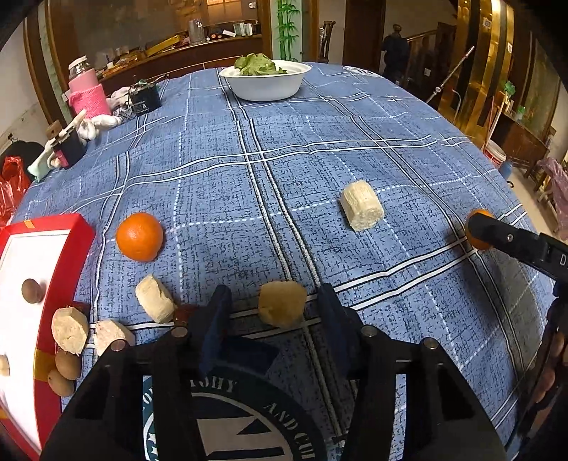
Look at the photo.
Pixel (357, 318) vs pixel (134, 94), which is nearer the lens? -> pixel (357, 318)
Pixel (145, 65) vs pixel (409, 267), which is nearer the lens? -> pixel (409, 267)
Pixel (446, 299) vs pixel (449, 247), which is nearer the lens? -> pixel (446, 299)
